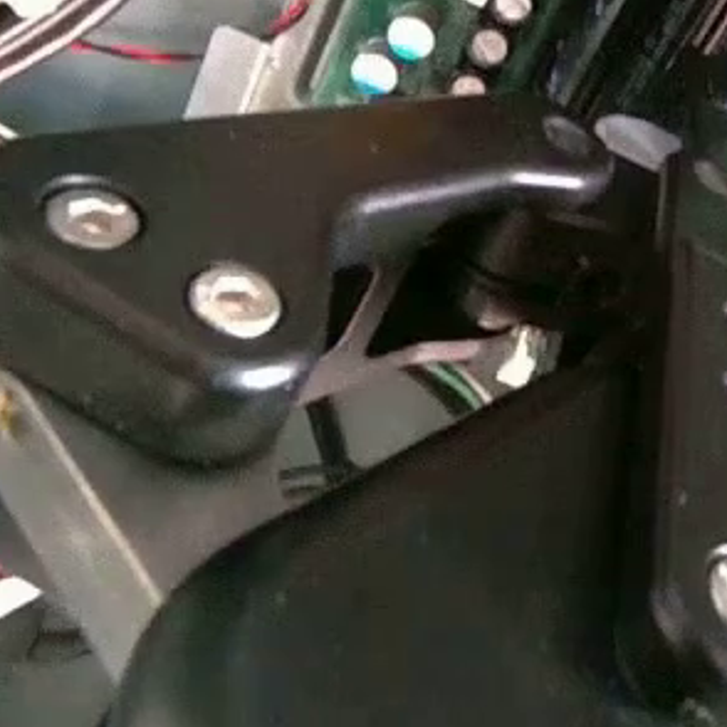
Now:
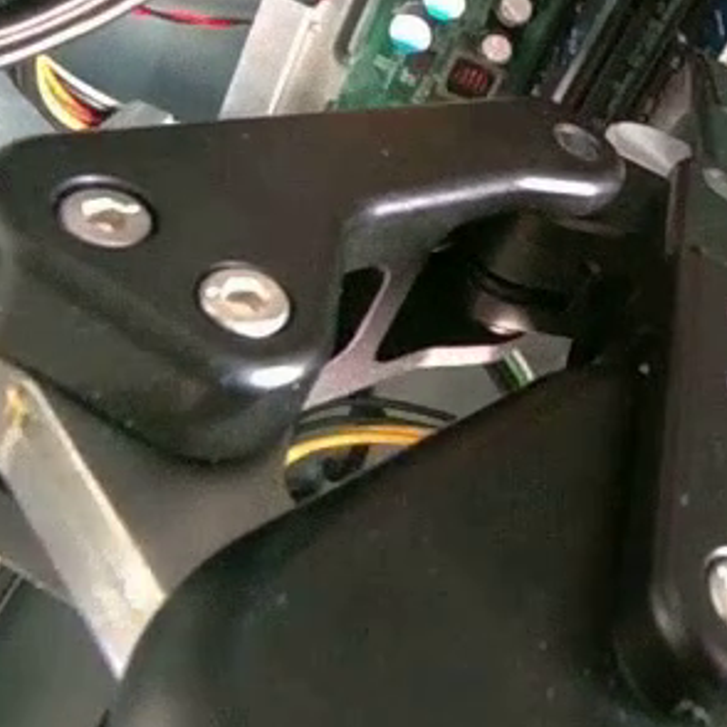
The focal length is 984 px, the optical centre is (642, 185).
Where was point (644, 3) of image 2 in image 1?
[632, 40]
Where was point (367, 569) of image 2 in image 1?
on the gripper
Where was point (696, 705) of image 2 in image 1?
on the gripper
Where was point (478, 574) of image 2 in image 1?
on the gripper
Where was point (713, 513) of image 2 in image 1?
on the gripper
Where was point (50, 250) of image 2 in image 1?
on the gripper
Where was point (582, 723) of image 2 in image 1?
on the gripper
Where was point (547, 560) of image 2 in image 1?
on the gripper
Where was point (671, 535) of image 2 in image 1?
on the gripper
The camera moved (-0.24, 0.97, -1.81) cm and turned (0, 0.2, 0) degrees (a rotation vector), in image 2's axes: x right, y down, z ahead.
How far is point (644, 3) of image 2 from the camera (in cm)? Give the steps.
In image 1: (632, 40)
Lens distortion: small
Corrected for the turn = (632, 40) rotated by (0, -0.2, 0) degrees = (629, 40)
Disparity in y = 40 − 3 = 37 px
Pixels from centre = 40 − 185 = -145 px
Depth = (focal length × move down − pixels from centre × move ahead) / disparity = (984 × 0.97 − (-145) × (-1.81)) / 37 = (954.48 − 262.45) / 37 = 692.03 / 37 = 18.7 cm
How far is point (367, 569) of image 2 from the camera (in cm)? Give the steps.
In image 1: it moves with the camera, so can't triangulate
Depth ≈ 6.3 cm
